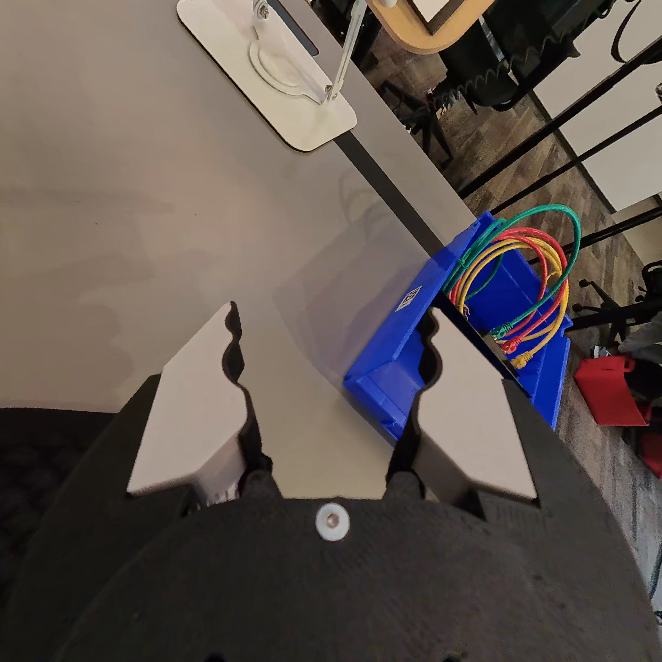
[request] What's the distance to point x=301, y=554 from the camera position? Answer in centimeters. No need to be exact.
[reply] Around 5 cm.
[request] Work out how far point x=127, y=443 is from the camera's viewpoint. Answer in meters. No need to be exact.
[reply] About 0.07 m from the camera.
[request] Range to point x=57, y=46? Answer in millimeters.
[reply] The depth is 265 mm.
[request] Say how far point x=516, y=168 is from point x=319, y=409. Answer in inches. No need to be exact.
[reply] 128 in or so.
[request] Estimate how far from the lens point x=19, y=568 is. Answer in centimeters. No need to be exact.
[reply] Somewhere near 16 cm.
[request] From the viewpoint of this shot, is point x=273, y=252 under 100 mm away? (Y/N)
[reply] N
